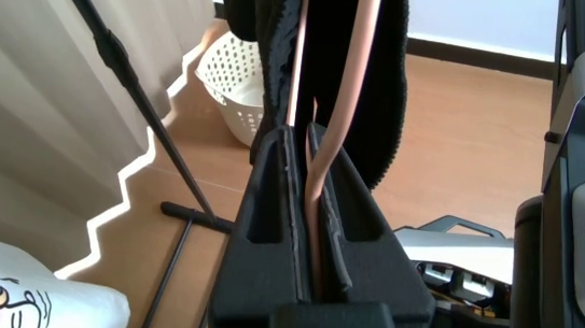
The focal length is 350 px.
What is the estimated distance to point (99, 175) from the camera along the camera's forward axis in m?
1.06

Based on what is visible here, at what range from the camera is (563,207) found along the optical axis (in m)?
0.30

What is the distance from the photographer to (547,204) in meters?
0.32

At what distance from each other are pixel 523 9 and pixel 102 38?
1.44 metres

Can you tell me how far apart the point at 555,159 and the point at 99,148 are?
42.04 inches

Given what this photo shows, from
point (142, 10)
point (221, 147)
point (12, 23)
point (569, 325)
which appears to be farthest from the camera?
point (221, 147)

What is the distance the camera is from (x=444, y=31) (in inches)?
57.74

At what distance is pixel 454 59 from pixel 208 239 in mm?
1253

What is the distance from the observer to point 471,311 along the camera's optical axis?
2.748ft

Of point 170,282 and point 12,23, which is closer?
point 12,23

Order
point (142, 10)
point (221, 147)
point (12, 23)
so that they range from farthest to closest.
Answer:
point (221, 147) > point (142, 10) > point (12, 23)

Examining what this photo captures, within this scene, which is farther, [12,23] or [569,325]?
[12,23]

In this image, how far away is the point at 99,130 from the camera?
98.7 cm

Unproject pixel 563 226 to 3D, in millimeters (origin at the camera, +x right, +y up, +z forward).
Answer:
(216, -50, 290)

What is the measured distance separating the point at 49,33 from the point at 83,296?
22.41 inches

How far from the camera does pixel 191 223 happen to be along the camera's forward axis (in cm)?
117.1

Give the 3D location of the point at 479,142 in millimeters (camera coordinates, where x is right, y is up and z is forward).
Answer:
(704, 82, 1347)

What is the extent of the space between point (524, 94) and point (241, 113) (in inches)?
45.68

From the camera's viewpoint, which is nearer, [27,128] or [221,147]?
[27,128]

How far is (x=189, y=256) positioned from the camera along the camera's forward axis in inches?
44.57

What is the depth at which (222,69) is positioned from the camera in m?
1.26

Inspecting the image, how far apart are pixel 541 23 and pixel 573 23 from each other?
3.980ft

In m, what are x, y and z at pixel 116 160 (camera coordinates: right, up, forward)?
(-0.573, 0.011, 1.111)
